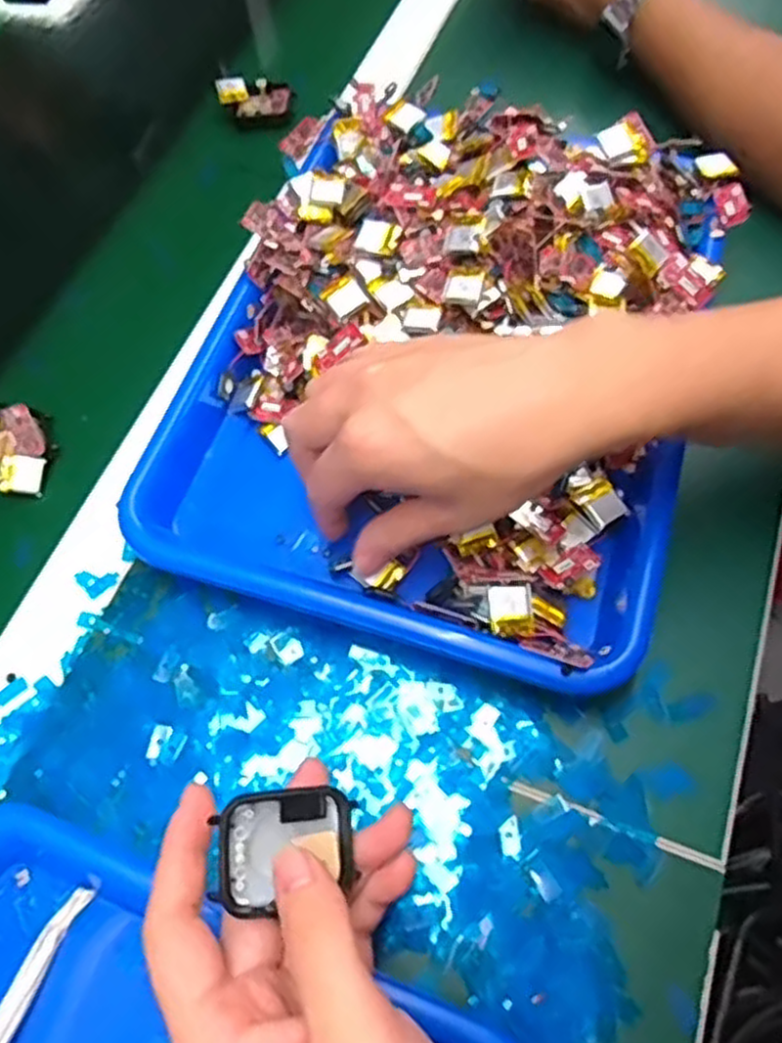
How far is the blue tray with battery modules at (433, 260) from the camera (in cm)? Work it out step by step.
Opposite edges: (632, 112), (460, 662)
Physical span ≈ 30.6 cm
Span in the image = √((632 − 460)² + (662 − 112)²) = 576 px
Focal length ≈ 740 px
Depth = focal length × physical span ÷ span in the image = 740 × 30.6 ÷ 576 = 39.3 cm
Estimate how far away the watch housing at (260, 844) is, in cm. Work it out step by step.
Opposite edges: (218, 851), (354, 851)
Physical span ≈ 4.6 cm
Span in the image = 354 − 218 = 136 px
Depth = focal length × physical span ÷ span in the image = 740 × 4.6 ÷ 136 = 25.0 cm
